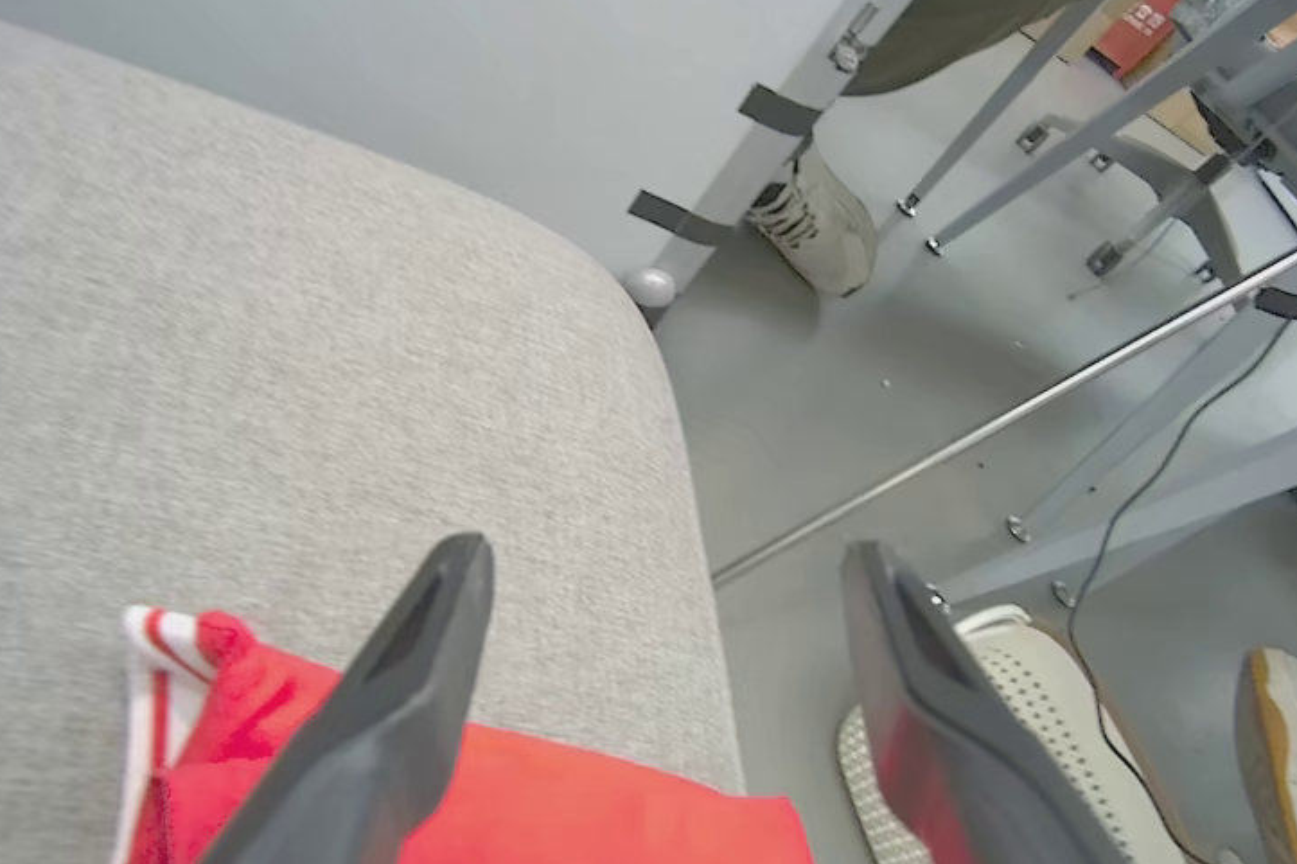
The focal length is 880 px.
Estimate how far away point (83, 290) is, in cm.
24.8
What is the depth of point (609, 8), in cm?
45.7
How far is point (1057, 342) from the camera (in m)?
1.535
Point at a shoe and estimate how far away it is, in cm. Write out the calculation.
Pixel: (805, 216)
Endpoints: (788, 260), (855, 198)
Size in the image = √((855 - 788)² + (260 - 198)²) = 91 px
True size ≈ 12.5 cm
Distance = focal length × true size / size in the image = 880 × 12.5 / 91 = 120.9 cm
